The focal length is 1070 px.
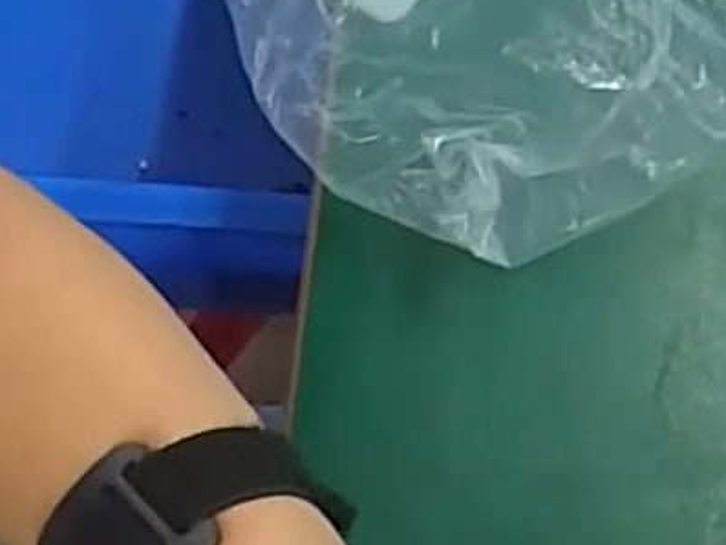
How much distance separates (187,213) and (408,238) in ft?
0.51

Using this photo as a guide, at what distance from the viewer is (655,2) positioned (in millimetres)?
269

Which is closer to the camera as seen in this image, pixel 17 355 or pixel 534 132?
pixel 17 355

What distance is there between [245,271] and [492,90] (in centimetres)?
19.0

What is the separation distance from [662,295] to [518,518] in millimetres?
78

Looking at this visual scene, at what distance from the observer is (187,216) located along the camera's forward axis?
0.45 m

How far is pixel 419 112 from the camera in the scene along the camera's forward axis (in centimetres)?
30.1

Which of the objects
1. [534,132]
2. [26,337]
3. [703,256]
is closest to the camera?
[26,337]

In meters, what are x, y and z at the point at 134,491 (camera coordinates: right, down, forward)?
(-0.050, 0.048, 0.239)

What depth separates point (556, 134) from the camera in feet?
0.95

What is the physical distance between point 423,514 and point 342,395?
0.135 feet

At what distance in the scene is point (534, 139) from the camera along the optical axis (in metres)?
0.29

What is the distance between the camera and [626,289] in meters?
0.32

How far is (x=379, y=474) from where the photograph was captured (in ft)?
1.03

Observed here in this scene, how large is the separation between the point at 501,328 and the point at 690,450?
63 mm

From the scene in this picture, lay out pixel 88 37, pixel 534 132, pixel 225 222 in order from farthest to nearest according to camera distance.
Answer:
pixel 88 37
pixel 225 222
pixel 534 132

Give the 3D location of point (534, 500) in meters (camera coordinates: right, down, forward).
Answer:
(0.049, 0.065, 0.309)

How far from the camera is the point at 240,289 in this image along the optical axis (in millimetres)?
455

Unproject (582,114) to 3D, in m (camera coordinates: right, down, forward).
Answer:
(0.059, -0.042, 0.284)

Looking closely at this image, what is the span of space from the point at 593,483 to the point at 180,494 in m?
0.13

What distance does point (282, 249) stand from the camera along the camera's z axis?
452 mm

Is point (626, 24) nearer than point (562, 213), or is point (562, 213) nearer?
point (626, 24)

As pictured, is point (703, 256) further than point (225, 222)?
No
